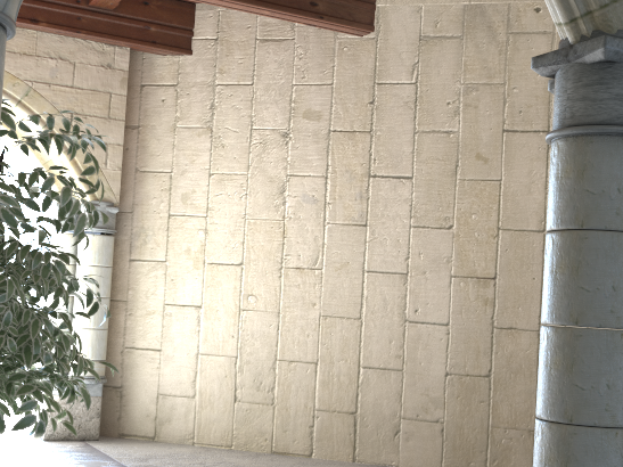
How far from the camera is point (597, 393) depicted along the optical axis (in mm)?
2331

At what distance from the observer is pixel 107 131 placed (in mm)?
7612

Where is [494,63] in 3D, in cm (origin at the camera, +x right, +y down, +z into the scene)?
(128, -118, 704)

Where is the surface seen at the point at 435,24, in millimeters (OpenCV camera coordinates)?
(882, -1478, 7199)

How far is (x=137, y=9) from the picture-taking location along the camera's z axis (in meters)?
7.61

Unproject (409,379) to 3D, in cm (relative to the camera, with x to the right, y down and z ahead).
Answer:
(69, 103, 702)

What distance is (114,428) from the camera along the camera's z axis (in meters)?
7.70

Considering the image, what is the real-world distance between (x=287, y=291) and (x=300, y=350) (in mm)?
442

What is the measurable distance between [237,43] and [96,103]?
1.14 m

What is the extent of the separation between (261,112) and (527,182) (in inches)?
80.6

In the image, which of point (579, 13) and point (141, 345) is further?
point (141, 345)

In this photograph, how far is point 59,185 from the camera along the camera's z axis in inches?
299

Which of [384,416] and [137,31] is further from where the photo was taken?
[137,31]

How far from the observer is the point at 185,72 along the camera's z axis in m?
7.79

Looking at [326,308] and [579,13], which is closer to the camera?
[579,13]

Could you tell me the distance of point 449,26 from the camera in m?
7.17

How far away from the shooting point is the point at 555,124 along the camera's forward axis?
2498 millimetres

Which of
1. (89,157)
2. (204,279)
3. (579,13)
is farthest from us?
(204,279)

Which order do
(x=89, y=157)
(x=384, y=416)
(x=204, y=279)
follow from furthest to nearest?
(x=204, y=279)
(x=384, y=416)
(x=89, y=157)

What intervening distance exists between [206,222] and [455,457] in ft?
8.27

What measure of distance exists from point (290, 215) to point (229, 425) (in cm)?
161

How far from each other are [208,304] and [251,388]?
709 millimetres

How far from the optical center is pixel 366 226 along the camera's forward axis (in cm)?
722
